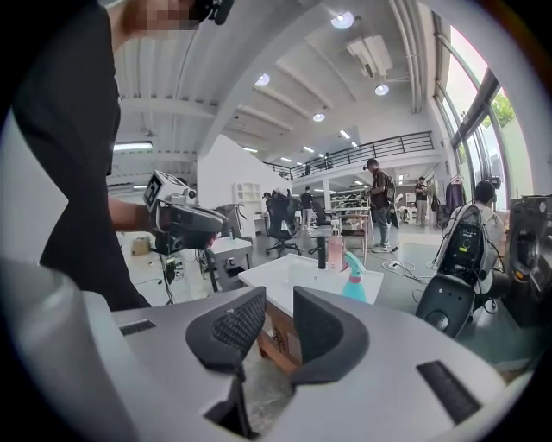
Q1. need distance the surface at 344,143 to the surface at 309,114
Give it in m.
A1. 2.68 m

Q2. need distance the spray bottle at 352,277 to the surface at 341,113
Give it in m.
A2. 8.34 m

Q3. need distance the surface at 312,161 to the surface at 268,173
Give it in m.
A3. 3.80 m

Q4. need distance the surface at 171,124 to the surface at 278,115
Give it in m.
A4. 6.50 m

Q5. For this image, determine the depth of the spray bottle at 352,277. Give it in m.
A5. 0.31 m

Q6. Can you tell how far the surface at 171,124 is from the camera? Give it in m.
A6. 1.77 m

